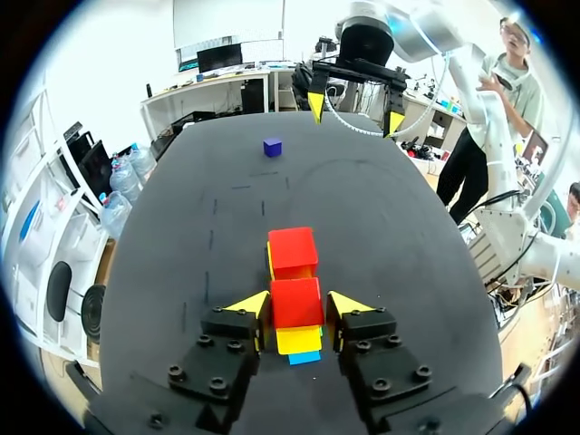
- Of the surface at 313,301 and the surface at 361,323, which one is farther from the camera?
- the surface at 313,301
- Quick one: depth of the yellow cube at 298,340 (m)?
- 0.12 m
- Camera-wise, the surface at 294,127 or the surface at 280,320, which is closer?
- the surface at 280,320
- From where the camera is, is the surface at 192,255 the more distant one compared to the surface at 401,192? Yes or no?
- no
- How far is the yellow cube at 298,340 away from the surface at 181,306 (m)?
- 0.18 m
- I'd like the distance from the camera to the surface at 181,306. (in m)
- 0.20 m
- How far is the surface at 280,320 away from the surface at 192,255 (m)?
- 0.21 m
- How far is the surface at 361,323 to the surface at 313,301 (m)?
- 0.04 m
